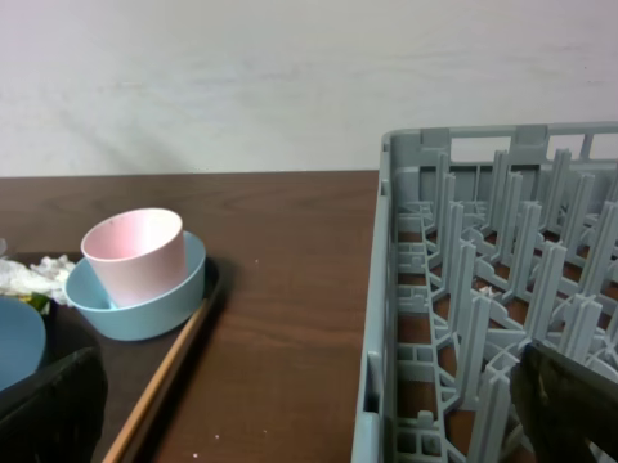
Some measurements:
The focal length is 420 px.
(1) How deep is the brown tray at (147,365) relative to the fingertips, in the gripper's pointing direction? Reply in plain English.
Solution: Along the tool axis, the brown tray at (147,365) sits beyond the tool tip by 17.5cm.
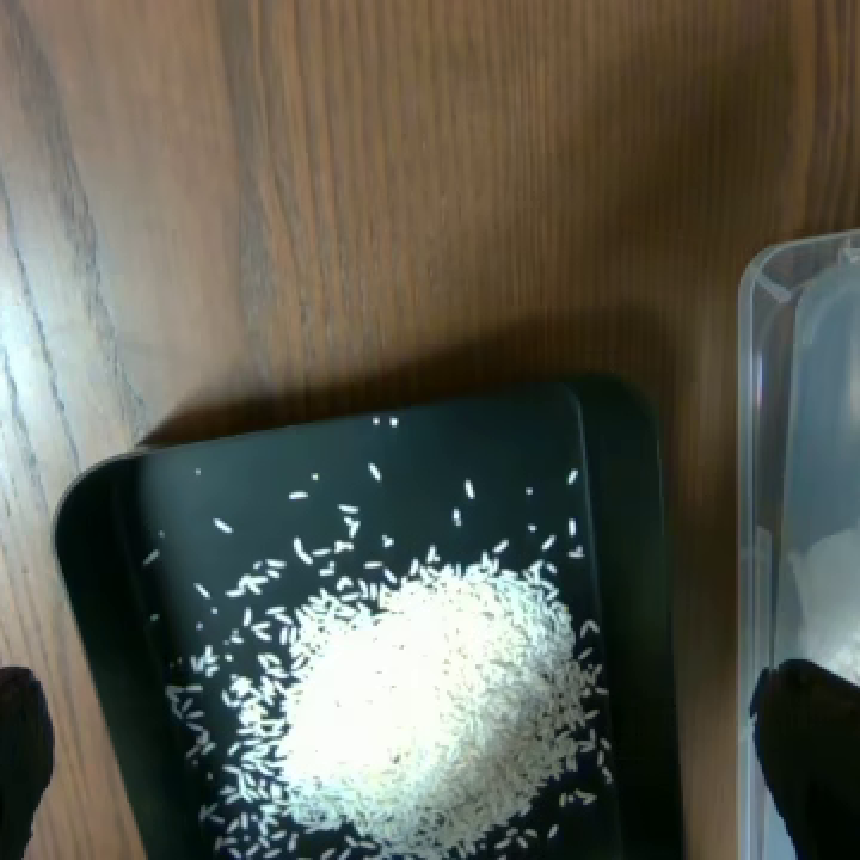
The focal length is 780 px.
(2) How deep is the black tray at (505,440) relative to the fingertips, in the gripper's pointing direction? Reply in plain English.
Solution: Along the tool axis, the black tray at (505,440) sits beyond the tool tip by 17.9cm.
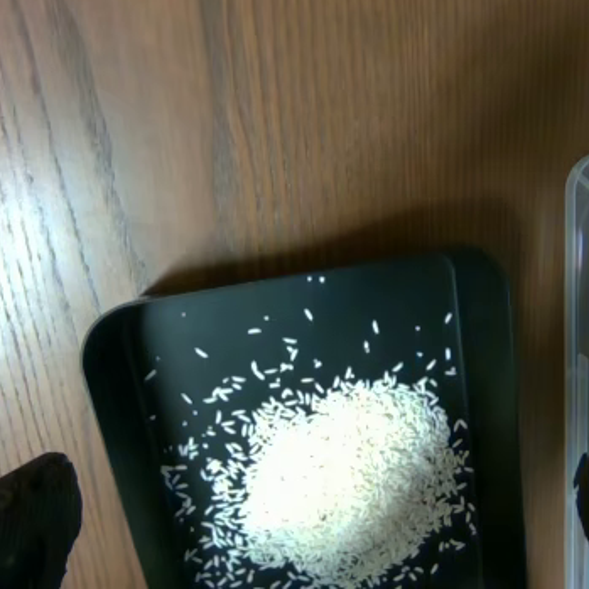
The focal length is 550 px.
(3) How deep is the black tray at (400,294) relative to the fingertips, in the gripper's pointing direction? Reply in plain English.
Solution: Along the tool axis, the black tray at (400,294) sits beyond the tool tip by 17.9cm.
